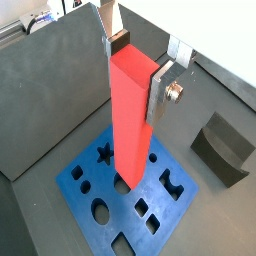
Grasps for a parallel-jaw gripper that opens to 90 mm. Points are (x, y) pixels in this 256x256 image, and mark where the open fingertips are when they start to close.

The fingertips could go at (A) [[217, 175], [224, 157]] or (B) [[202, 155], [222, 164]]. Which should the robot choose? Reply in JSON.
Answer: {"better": "A", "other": "slips"}

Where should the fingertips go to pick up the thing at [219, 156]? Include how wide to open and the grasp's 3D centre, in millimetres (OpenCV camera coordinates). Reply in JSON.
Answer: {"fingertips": [[218, 177], [226, 157]], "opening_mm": 52, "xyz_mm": [239, 71, 381]}

